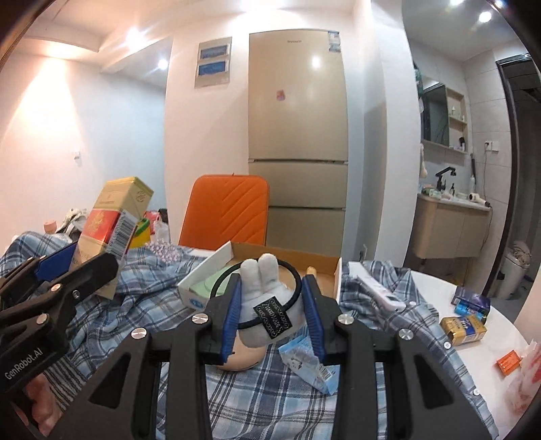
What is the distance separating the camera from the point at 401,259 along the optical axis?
3.839 ft

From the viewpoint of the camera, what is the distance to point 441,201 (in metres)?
0.97

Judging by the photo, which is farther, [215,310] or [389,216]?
[389,216]

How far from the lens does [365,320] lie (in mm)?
272

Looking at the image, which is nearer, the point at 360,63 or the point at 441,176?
the point at 360,63

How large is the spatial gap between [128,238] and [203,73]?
6.195 feet

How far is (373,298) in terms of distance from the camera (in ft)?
0.95

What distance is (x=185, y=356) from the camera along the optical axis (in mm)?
54

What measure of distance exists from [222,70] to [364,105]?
118.4cm

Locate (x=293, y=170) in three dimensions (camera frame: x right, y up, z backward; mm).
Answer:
(122, 290, -1038)

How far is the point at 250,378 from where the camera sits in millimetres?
189

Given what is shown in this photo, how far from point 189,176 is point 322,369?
1775 millimetres

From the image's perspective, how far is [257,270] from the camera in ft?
0.37

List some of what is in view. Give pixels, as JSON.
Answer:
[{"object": "open cardboard box", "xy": [287, 256]}]

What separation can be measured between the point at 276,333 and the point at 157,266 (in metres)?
0.38

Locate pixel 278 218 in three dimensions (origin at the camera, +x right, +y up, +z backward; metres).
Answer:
(0.047, 0.041, -1.127)

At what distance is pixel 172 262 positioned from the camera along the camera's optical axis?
43.4 centimetres

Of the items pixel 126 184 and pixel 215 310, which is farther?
pixel 126 184
